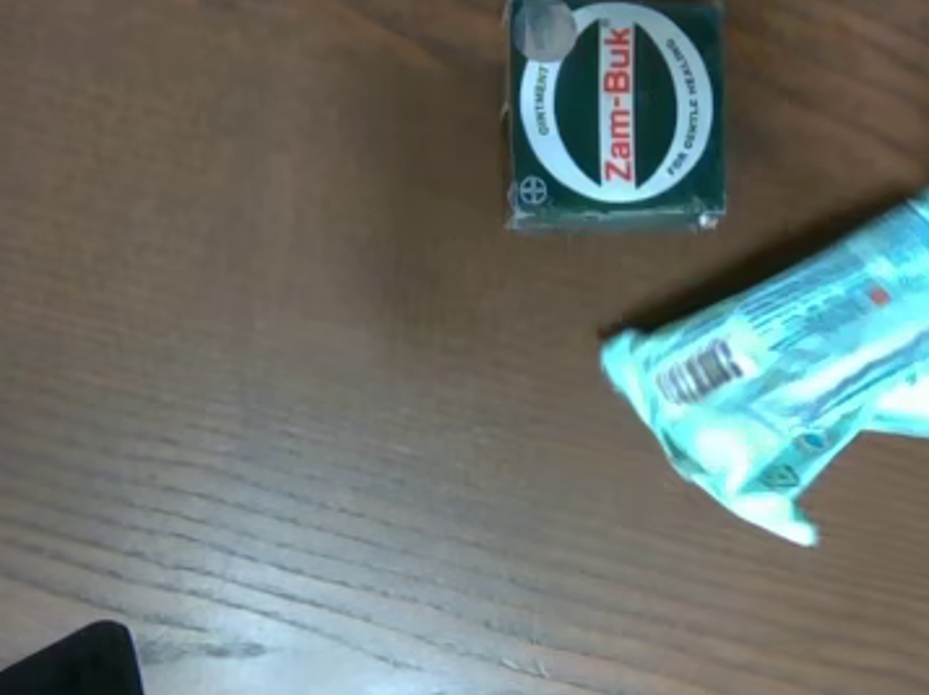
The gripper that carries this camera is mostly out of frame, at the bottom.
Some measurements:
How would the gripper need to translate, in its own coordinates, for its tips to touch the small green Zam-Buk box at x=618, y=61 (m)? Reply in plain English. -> Should be 0.020 metres to the right, 0.047 metres up and 0.182 metres forward.
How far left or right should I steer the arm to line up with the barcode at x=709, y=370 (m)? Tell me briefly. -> Around 0.047 metres to the right.
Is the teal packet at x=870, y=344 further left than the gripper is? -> nope
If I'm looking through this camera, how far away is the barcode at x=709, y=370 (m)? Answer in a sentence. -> Its depth is about 0.243 metres.
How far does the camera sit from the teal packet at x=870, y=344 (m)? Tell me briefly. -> Estimated at 0.240 metres.
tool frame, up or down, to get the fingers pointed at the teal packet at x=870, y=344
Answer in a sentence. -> To aim directly at the teal packet at x=870, y=344, the end effector must shift, in its own frame, down.
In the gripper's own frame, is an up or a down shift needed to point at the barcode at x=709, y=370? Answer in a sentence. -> For pointing at the barcode at x=709, y=370, the required vertical shift in the gripper's own frame is down.
